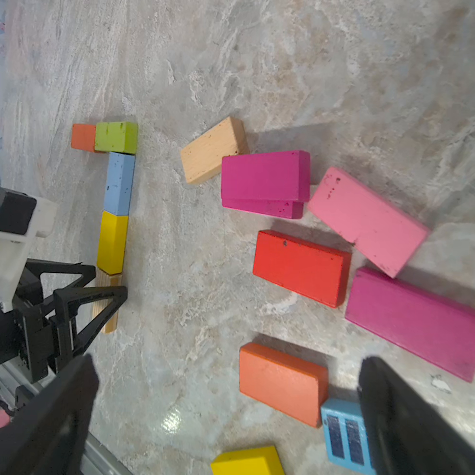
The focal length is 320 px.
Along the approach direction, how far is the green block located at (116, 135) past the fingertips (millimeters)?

approximately 269 mm

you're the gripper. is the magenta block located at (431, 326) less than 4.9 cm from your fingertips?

no

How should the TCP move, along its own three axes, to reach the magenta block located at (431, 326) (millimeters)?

97 mm to the right, then 39 mm down, then 53 mm forward

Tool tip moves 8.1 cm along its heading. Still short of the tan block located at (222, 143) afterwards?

yes

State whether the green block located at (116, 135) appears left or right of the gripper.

left

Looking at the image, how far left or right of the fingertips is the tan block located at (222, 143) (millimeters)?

10 mm to the left

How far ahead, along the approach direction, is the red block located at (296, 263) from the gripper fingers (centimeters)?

approximately 10.3 cm

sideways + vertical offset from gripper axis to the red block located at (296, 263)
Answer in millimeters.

39 mm to the right, then 43 mm down

